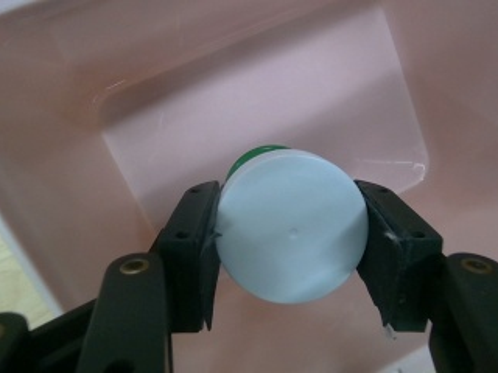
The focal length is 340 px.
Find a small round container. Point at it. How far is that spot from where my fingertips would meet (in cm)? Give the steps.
Where the fingertips would meet: at (282, 209), depth: about 11.4 cm
Small round container: at (291, 229), depth: about 9.0 cm
Forward = object depth - fingertip depth = 9.0 - 11.4 = -2.4 cm
Right of the fingertips: about 0.0 cm
Down from the fingertips: about 0.4 cm
Distance = sqrt(forward^2 + right^2 + down^2) = sqrt((-2.4)^2 + 0.0^2 + 0.4^2) = 2.4 cm
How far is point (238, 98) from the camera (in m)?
0.22
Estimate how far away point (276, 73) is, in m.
0.22
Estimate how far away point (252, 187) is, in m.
0.09
